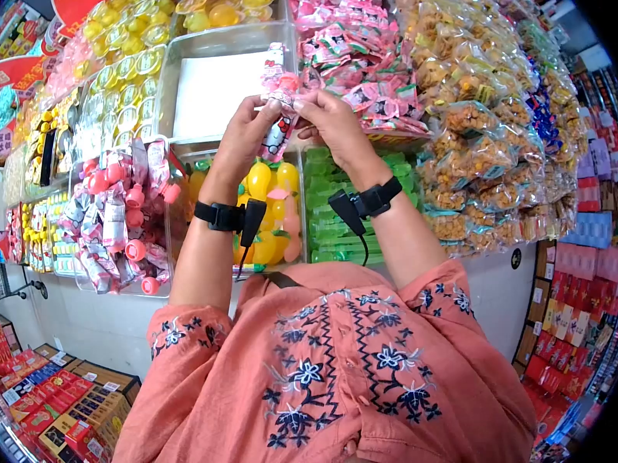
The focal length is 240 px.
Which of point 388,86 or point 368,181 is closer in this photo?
point 368,181

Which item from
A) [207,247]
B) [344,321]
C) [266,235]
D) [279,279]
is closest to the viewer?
[344,321]

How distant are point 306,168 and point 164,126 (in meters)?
0.380

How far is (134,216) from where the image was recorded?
298 mm

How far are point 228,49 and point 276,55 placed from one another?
0.184 m

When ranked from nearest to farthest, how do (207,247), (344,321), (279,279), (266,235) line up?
(344,321)
(207,247)
(279,279)
(266,235)

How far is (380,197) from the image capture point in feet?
0.987

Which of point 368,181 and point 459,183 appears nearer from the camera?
point 368,181

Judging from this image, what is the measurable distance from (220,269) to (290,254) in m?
0.259

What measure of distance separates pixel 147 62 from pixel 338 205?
53.7cm

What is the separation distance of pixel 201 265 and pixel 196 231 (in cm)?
4.6

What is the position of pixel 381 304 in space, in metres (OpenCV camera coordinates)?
(0.089, 0.087, 0.268)

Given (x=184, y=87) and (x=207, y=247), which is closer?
(x=207, y=247)

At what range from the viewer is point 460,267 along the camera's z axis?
0.290m

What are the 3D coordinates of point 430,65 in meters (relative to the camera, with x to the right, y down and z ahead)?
(0.263, -0.341, 0.357)

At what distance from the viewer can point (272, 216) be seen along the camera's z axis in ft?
1.798

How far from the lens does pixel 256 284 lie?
443mm

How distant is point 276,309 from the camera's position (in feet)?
0.956

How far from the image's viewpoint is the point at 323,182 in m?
0.535

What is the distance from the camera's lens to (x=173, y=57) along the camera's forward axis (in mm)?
439

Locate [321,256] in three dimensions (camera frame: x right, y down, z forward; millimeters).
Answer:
(29, 56, 534)

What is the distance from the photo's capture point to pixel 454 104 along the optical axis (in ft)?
1.042

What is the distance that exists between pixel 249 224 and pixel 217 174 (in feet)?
0.284
